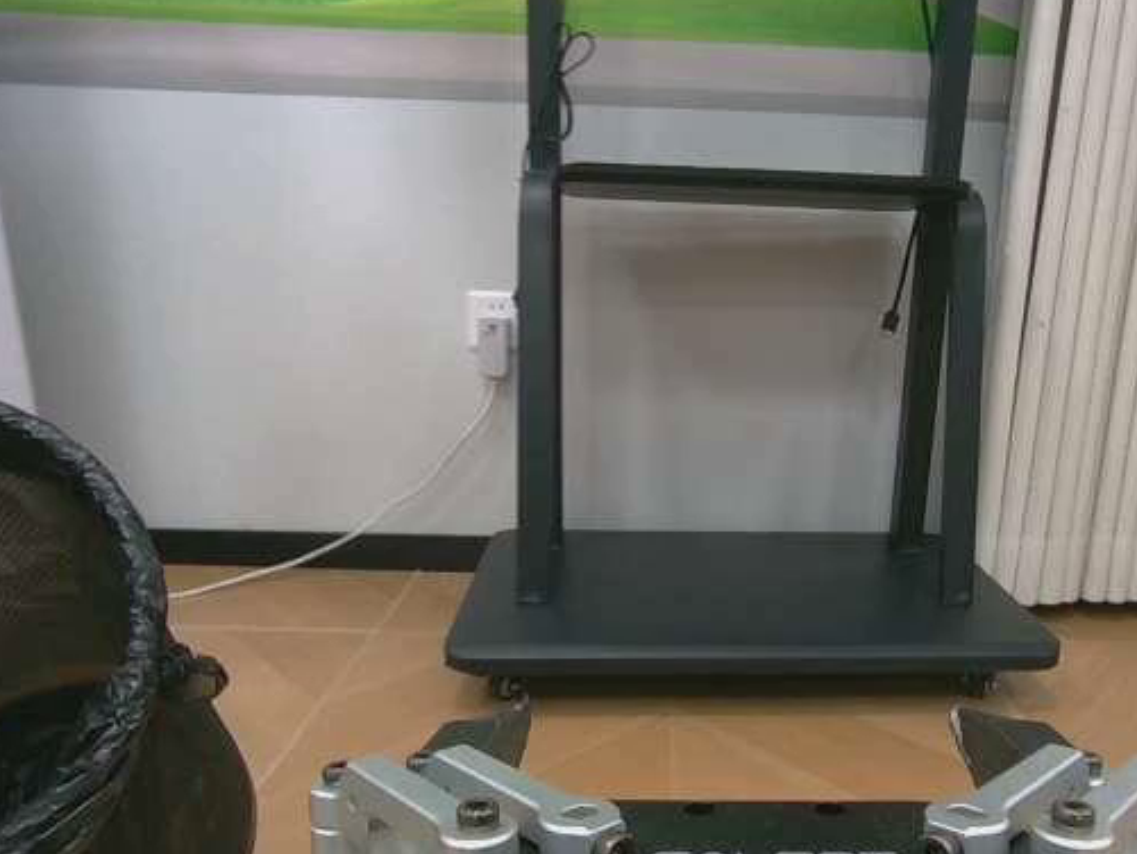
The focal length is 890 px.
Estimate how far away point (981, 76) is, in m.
1.223
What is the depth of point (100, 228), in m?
1.236
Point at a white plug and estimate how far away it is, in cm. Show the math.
Pixel: (491, 307)
Edge pixels: (492, 291), (492, 378)
Span in pixels = 378 - 291 = 87 px
Real span ≈ 12.5 cm
Depth = focal length · real span / span in pixels = 890 · 12.5 / 87 = 127.9 cm
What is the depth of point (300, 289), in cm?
127.2
